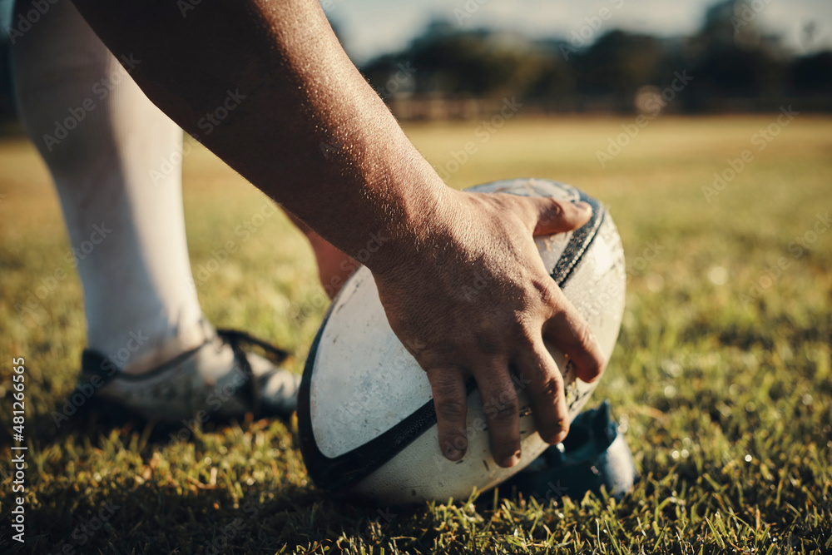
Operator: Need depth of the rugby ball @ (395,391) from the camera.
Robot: 46.4 centimetres.
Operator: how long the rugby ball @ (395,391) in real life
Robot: 26.5 centimetres.
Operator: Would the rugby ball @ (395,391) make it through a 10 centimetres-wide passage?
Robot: No.
